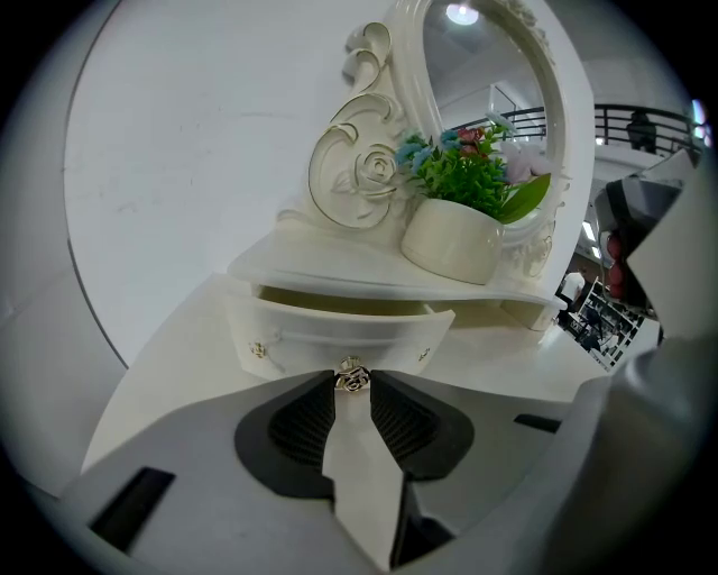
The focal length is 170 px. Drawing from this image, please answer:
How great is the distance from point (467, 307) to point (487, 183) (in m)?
0.272

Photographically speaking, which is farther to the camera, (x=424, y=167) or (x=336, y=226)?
(x=336, y=226)

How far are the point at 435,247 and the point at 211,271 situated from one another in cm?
33.8

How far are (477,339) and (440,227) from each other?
0.208m

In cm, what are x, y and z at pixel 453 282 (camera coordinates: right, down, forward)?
(10.1, -0.5, 16.3)

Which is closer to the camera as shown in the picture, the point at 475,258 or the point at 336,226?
the point at 475,258

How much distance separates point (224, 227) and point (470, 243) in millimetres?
328

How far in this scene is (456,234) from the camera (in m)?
0.156

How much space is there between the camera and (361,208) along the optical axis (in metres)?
0.210

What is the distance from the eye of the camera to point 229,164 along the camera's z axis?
0.173m

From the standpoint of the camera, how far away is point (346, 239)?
0.743ft

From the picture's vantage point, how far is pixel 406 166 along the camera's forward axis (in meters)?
0.174

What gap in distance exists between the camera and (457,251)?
0.160 metres

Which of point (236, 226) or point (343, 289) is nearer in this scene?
point (343, 289)

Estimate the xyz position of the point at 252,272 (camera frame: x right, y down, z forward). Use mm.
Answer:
(-73, -11, 108)

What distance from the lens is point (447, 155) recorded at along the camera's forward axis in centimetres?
14.4

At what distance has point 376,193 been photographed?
195 mm
